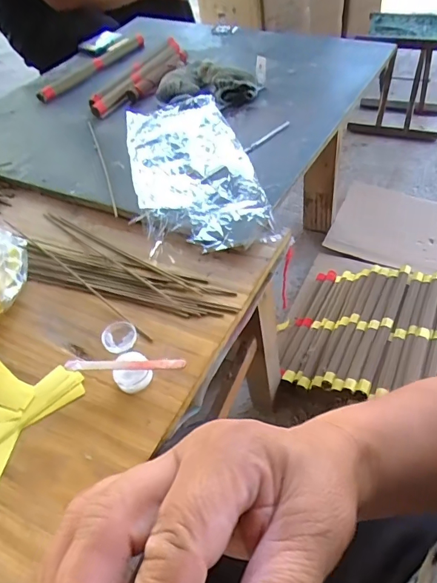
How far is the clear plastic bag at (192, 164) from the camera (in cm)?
69.1
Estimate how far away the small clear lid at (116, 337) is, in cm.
50.0
